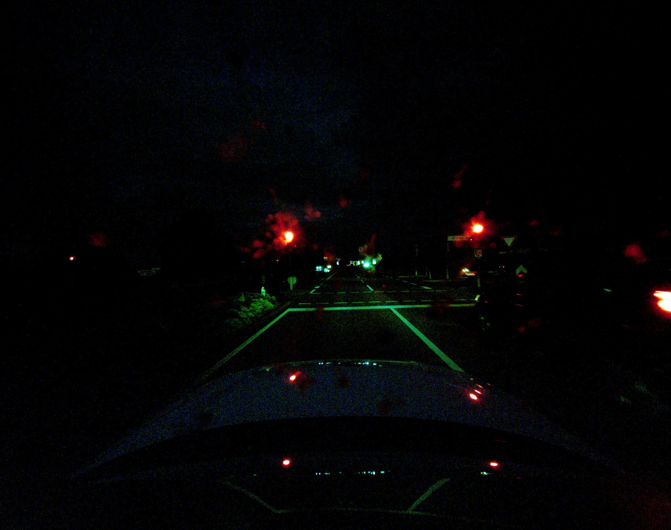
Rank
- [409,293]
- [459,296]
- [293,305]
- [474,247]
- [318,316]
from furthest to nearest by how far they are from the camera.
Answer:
[474,247] > [409,293] > [459,296] > [293,305] > [318,316]

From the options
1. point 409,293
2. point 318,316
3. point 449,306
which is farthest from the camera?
point 409,293

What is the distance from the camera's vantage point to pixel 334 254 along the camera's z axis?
39356mm

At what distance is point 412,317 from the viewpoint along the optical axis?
7.00m

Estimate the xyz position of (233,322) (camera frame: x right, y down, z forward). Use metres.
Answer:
(-2.31, 1.26, 5.44)

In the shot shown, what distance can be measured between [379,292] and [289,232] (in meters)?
6.12

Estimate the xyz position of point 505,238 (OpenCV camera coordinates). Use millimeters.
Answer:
(9426, -1404, 14318)

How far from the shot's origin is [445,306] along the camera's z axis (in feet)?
28.6

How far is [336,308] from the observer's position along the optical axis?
858cm

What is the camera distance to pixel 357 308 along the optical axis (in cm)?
871

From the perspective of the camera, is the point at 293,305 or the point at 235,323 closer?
the point at 235,323

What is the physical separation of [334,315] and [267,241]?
34603 mm

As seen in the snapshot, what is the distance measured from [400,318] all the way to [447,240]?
1694 centimetres

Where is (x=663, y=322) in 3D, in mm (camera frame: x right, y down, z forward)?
(2903, 521, 2257)

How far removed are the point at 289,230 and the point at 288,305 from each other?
6542 millimetres

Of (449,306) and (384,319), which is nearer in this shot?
(384,319)

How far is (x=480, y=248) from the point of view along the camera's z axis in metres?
14.1

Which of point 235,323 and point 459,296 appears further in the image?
point 459,296

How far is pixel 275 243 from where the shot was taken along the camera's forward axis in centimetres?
4025

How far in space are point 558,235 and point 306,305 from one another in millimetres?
13428

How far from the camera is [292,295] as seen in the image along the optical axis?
12.8 metres

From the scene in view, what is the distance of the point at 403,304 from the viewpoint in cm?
921

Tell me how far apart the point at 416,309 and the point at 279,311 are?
449cm
